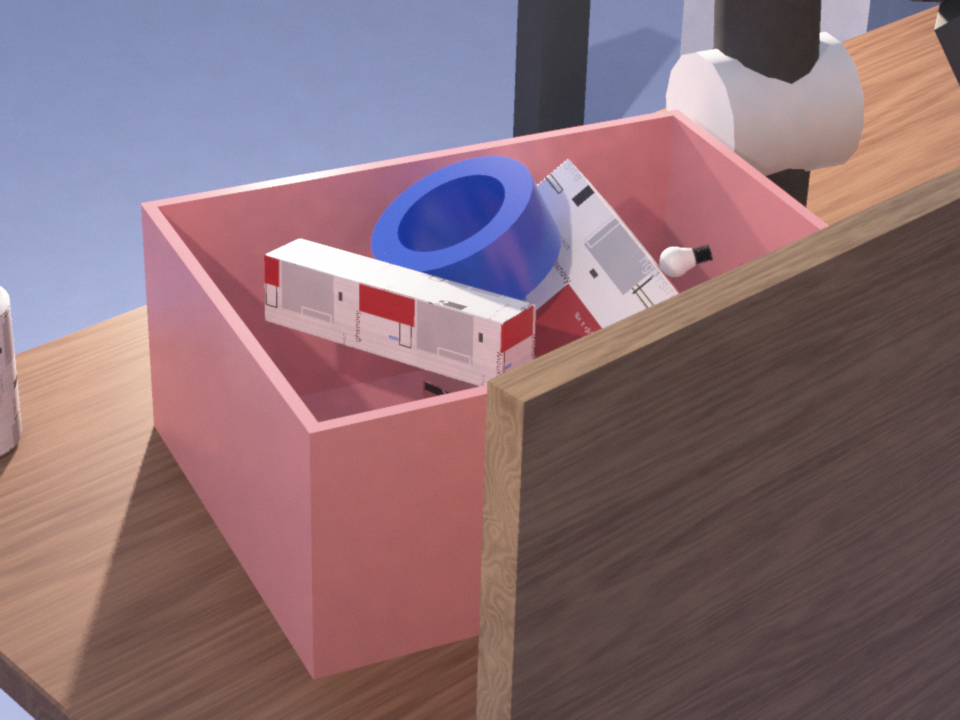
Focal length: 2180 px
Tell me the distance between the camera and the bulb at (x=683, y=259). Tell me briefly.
Roughly 4.7 ft from the viewpoint.
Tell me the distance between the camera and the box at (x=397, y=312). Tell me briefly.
Roughly 4.4 ft from the viewpoint.
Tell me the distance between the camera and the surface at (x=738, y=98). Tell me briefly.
Roughly 5.1 ft from the viewpoint.
